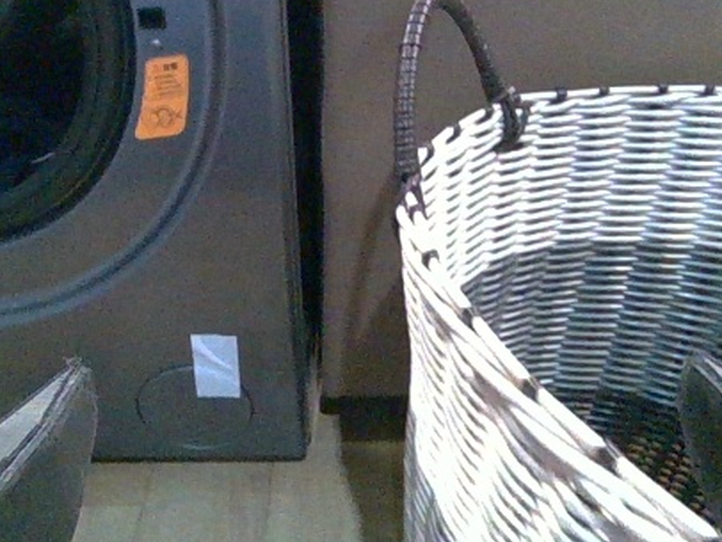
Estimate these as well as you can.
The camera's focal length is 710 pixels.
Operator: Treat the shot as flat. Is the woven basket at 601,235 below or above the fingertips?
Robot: The woven basket at 601,235 appears above the fingertips in the shot.
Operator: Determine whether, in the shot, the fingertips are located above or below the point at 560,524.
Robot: In the shot, the fingertips are above the point at 560,524.
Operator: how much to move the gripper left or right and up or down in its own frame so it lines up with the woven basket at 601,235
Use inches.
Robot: Shift 7.5in right and 7.2in down.
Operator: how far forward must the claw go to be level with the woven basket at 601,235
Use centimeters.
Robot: It's 33.7cm.
